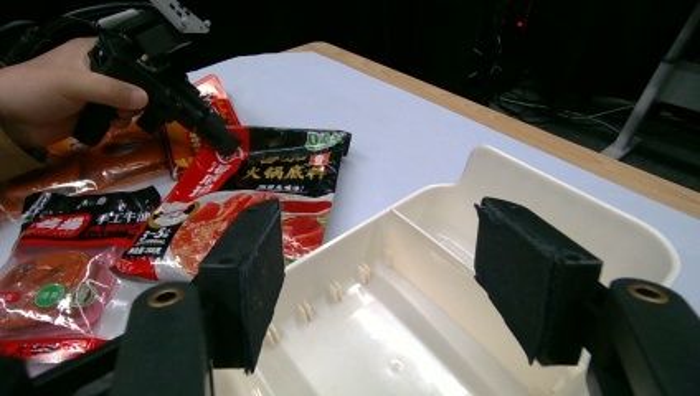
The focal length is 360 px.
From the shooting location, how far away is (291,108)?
1.544ft

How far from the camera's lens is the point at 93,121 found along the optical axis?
0.326 meters

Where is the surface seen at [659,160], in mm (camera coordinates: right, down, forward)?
(1263, -151, 1450)

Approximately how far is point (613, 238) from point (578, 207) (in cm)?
2.3

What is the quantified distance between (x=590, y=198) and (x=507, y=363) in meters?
0.104

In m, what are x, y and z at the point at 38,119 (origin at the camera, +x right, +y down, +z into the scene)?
(-0.256, -0.065, 0.294)

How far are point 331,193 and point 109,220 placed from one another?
0.634 feet

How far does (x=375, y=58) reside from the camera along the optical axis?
158.8 centimetres

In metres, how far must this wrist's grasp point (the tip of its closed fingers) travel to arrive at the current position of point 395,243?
0.143

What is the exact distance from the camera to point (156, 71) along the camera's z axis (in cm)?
31.6

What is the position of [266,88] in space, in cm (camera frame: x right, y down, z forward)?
(-11.9, -15.8, 51.6)

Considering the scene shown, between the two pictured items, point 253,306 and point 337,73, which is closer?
point 253,306

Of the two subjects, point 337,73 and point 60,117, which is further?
point 337,73

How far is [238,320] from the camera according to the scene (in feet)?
0.221

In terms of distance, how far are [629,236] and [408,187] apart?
189mm

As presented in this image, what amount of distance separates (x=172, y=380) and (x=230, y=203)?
26.1 cm

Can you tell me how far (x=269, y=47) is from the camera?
1435 millimetres

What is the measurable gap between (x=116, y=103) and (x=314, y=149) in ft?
0.568

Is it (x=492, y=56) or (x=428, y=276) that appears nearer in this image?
(x=428, y=276)

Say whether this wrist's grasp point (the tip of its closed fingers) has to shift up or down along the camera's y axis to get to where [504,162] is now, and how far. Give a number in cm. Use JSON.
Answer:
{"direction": "up", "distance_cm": 2.9}

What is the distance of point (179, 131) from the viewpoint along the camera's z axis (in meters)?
0.406

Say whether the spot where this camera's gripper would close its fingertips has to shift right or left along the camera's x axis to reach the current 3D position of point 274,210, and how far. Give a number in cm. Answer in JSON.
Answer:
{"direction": "left", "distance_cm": 2.7}

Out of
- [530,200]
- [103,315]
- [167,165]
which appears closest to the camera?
[530,200]

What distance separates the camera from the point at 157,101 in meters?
0.319

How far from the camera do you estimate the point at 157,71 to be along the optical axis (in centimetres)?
31.8

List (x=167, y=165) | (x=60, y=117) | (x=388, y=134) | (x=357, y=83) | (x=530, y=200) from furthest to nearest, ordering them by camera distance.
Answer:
1. (x=357, y=83)
2. (x=388, y=134)
3. (x=167, y=165)
4. (x=60, y=117)
5. (x=530, y=200)

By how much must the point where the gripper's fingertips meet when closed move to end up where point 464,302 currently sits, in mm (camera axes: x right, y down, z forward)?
(60, 57, 103)
